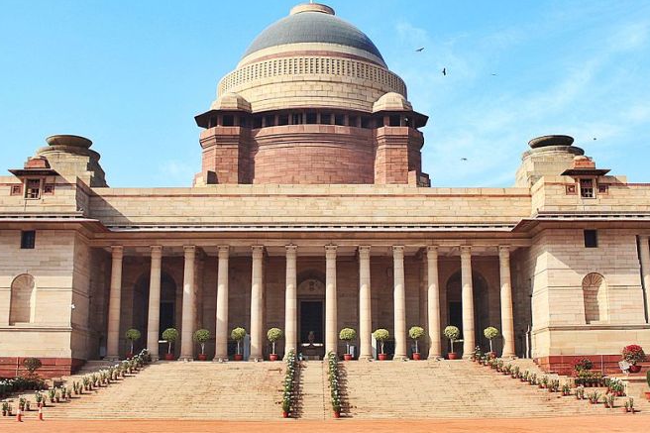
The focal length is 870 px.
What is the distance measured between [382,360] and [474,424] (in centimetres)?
1650

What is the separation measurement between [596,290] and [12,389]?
2824cm

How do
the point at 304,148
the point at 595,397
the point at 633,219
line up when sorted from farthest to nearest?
the point at 304,148 → the point at 633,219 → the point at 595,397

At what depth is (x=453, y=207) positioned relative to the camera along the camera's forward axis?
1872 inches

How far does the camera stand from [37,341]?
42840 millimetres

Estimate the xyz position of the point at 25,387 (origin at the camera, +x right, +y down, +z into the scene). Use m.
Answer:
(-13.07, 7.46, 38.19)

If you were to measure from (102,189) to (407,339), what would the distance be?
745 inches

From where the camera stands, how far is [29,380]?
38.3m

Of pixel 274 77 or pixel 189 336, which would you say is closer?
pixel 189 336

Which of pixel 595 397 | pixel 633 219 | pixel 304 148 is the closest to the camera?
pixel 595 397

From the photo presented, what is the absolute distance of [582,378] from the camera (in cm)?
3741

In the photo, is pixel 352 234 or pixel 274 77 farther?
pixel 274 77

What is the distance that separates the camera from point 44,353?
4267 centimetres

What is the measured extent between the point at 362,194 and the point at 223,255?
827cm

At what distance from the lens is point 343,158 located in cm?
6011

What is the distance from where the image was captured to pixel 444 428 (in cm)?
2681

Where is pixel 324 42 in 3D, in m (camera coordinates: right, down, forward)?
(-0.04, -13.17, 65.14)

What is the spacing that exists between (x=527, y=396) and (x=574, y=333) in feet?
25.4

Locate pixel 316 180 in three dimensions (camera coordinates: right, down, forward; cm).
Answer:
(-57, -243, 5889)

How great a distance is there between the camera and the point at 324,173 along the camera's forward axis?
59.2 metres

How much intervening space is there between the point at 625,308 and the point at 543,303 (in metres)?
4.04

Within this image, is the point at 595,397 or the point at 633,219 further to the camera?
the point at 633,219

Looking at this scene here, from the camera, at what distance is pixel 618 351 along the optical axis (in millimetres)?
42758
